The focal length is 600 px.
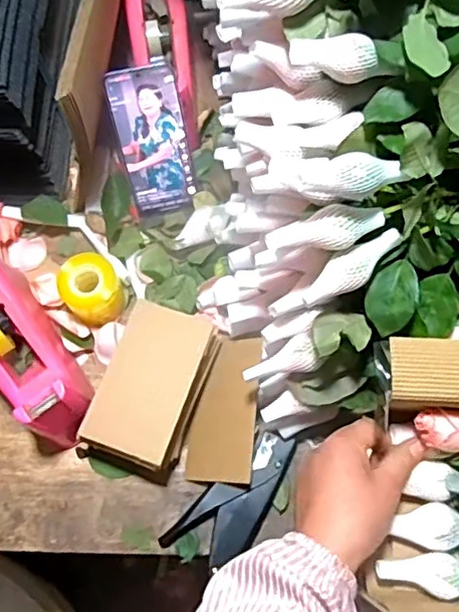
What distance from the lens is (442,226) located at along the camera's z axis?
1.463 ft

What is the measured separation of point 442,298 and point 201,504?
288 mm

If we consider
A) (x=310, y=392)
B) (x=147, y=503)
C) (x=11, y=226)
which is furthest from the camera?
(x=11, y=226)

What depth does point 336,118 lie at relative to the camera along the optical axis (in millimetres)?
454

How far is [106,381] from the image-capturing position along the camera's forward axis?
1.858 feet

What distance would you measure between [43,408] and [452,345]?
0.338m

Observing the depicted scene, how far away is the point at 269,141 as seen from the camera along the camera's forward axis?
17.94 inches

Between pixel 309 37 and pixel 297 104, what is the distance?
48 mm

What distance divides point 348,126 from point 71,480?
1.369 ft

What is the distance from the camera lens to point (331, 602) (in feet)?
1.255

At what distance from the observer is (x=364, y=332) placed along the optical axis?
472 millimetres

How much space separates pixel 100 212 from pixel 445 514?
1.506 feet

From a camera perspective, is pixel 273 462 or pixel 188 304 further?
pixel 188 304

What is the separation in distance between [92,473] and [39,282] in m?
0.207

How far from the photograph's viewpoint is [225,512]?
56.8 centimetres

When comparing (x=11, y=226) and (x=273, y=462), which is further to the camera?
(x=11, y=226)

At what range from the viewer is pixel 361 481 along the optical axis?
17.45 inches

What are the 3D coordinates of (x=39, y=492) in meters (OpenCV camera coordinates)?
(-0.185, 0.181, 0.590)

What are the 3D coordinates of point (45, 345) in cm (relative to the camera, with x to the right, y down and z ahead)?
(-17.5, 3.7, 57.0)

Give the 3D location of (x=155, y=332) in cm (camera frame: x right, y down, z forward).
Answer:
(-7.4, 2.6, 59.4)

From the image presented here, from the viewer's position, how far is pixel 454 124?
0.384 meters

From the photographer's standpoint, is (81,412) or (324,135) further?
(81,412)

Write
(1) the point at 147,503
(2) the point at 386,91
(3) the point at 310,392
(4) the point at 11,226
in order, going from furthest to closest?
(4) the point at 11,226 > (1) the point at 147,503 > (3) the point at 310,392 > (2) the point at 386,91
